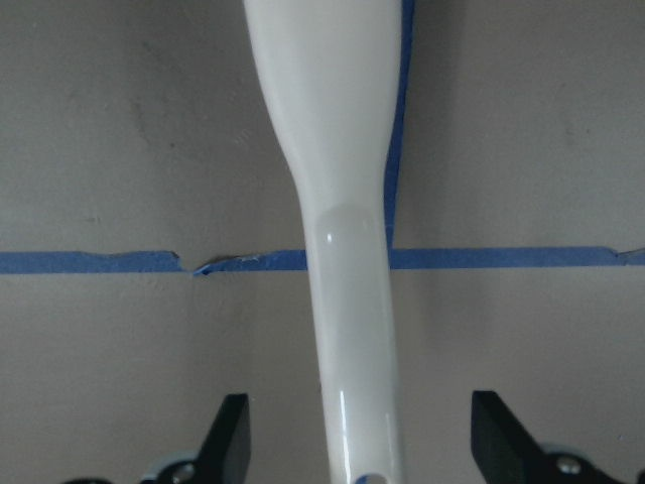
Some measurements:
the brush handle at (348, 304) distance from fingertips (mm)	48
